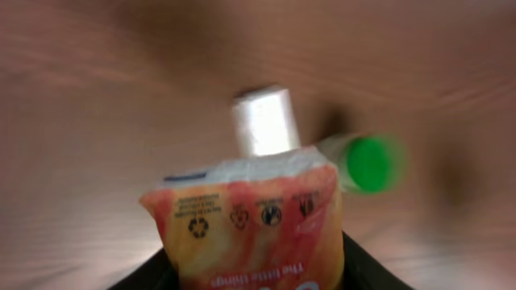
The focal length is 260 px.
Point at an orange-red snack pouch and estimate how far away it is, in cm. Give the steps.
Location: (251, 217)
Edges: (157, 226), (341, 218)
Apparent size = √((341 - 157)² + (226 - 218)²) = 184 px
Physical size ≈ 4.8 cm
Depth = focal length · physical size / apparent size = 260 · 4.8 / 184 = 6.8 cm
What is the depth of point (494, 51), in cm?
50.9
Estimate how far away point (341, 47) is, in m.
0.376
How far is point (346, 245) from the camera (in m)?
0.074
